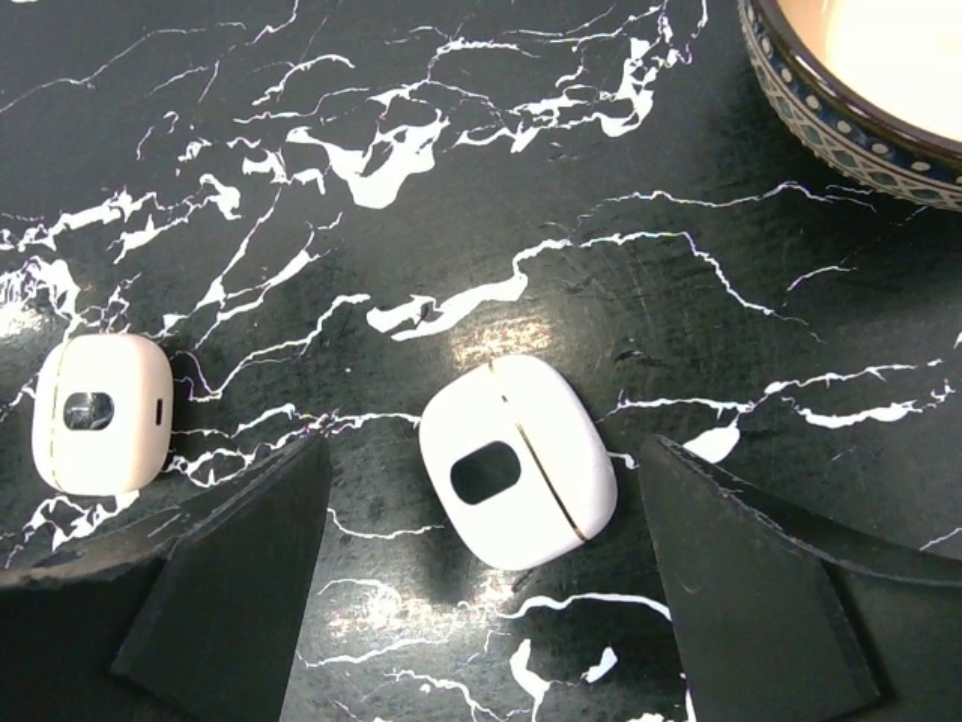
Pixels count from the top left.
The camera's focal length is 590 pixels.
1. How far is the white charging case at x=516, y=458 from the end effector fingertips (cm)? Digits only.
1.0
